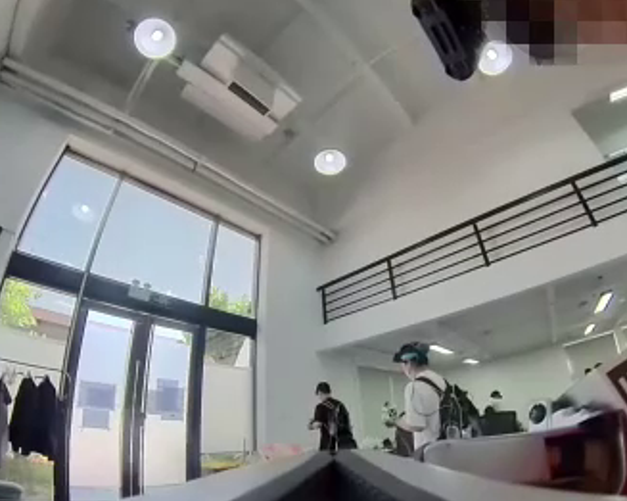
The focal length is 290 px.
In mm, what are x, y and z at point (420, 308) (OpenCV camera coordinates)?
(1387, 712, 3537)

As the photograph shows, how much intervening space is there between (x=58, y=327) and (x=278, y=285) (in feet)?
9.645

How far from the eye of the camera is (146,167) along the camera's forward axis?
11.453 feet

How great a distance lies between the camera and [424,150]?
452.3cm

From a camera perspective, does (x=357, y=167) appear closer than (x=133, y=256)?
No

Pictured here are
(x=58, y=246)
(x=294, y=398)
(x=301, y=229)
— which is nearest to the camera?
(x=58, y=246)

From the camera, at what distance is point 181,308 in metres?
3.347

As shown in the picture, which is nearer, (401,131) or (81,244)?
(81,244)

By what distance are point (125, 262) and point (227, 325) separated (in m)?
1.509

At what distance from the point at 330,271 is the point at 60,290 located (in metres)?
3.929

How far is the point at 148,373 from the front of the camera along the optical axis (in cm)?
275.0

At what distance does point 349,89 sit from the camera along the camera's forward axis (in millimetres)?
4102

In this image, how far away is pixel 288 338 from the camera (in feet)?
13.457

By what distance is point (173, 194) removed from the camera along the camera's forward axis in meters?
3.932

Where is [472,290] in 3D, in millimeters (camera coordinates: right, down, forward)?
(1884, 425, 3148)

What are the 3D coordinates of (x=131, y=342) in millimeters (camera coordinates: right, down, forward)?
(-2025, 941, 2783)

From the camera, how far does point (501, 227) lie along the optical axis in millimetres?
3286

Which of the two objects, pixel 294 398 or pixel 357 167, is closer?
pixel 294 398

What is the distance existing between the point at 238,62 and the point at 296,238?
9.435 ft

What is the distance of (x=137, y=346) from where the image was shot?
2.810 m

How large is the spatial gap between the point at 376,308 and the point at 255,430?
2.380 metres

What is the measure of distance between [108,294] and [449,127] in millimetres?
5208

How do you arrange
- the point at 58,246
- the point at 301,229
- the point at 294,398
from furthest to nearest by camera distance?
the point at 301,229, the point at 294,398, the point at 58,246
